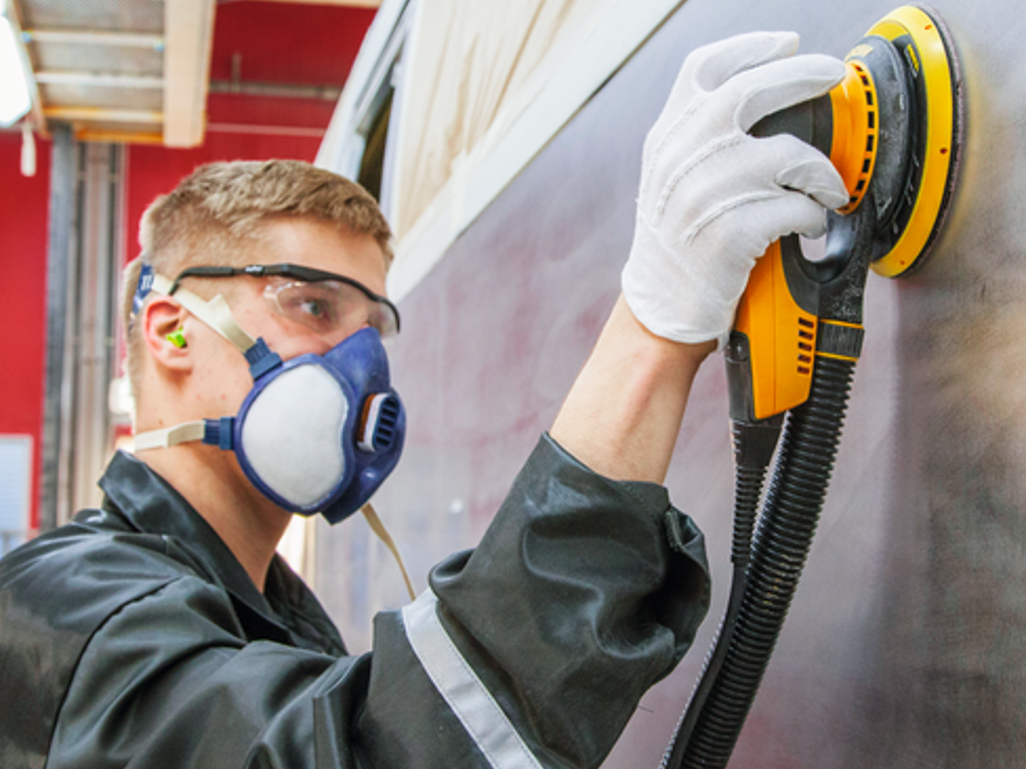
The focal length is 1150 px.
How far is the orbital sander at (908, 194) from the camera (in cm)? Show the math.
Opposite edges: (929, 9), (739, 420)
Physical size ≈ 29.8 cm
Size in pixels = √((929 - 739)² + (420 - 9)²) = 453 px
Distance from the camera = focal length · physical size / size in pixels = 1150 · 29.8 / 453 = 75.7 cm
